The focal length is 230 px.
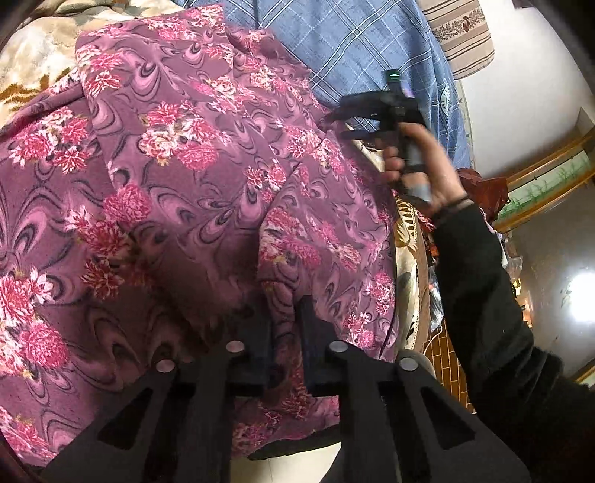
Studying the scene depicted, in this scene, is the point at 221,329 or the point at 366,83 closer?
the point at 221,329

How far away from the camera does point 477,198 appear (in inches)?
24.12

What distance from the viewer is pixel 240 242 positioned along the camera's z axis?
0.138 metres

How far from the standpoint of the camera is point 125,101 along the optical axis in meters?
0.091

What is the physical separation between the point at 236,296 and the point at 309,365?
6.3 centimetres

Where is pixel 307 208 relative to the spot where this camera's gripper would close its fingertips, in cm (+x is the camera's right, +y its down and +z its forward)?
(1.8, -6.6, 6.7)

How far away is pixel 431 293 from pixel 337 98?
61.4cm

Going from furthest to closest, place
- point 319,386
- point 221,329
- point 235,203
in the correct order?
point 235,203
point 221,329
point 319,386

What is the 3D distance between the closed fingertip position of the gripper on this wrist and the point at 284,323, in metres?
0.015

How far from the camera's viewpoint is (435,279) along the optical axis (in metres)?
0.629

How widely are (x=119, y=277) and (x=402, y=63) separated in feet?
2.118

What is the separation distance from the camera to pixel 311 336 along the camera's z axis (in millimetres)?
91

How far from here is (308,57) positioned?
0.327 meters

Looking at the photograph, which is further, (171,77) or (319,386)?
(171,77)

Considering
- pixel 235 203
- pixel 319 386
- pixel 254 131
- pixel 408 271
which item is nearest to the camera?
pixel 319 386

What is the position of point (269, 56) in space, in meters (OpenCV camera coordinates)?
(-0.028, -0.302, 0.278)

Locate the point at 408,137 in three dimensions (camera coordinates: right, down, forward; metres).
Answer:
(0.150, -0.132, 0.232)

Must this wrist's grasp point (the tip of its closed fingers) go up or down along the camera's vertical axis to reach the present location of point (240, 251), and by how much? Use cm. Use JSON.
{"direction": "up", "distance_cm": 3.0}

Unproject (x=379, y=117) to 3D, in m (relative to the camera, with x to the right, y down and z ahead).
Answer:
(0.128, -0.175, 0.264)

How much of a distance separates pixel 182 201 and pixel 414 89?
0.630 meters

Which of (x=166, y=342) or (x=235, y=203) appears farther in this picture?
(x=235, y=203)

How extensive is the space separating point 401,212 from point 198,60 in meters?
0.570

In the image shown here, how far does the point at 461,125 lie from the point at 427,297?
680 millimetres

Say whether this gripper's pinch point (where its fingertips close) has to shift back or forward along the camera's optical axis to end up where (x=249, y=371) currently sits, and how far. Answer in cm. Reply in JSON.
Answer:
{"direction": "back", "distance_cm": 6.0}

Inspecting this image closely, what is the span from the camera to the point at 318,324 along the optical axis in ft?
0.323

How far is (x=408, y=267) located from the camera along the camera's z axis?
0.400m

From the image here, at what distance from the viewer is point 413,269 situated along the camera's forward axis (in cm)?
41.4
